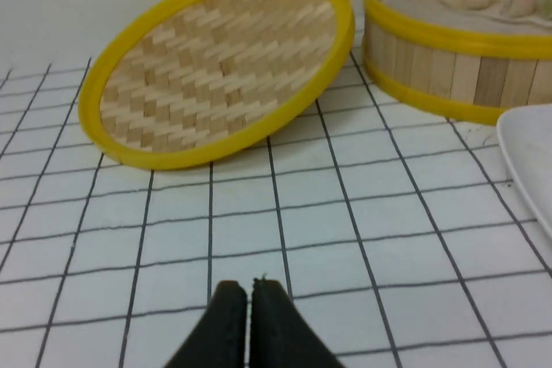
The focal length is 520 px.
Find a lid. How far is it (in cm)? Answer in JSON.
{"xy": [217, 70], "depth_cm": 48.4}
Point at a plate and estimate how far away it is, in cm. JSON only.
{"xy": [544, 149], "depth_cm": 35.2}
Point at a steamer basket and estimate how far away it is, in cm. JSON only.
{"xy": [447, 70], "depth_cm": 39.2}
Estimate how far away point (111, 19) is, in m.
0.585
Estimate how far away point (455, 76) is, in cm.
39.1
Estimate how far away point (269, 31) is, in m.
0.482
